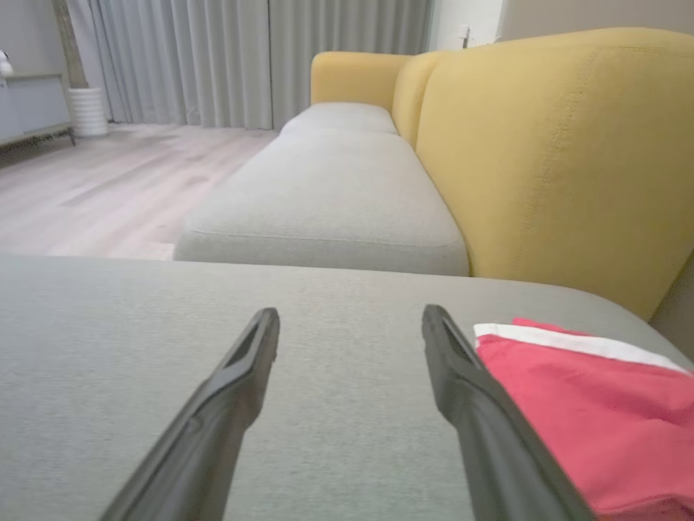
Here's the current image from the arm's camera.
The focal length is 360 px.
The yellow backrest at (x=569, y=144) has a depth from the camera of 50.0 cm.
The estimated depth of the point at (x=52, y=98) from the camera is 252.9 cm.
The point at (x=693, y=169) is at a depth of 49.1 cm.
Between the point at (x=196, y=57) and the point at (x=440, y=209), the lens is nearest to the point at (x=440, y=209).
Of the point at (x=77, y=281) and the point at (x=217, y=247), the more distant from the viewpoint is the point at (x=217, y=247).
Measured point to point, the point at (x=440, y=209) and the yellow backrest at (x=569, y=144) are 30.3 cm apart.
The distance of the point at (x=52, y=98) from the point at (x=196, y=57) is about 136.1 cm.
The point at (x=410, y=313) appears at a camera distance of 37.4 cm.
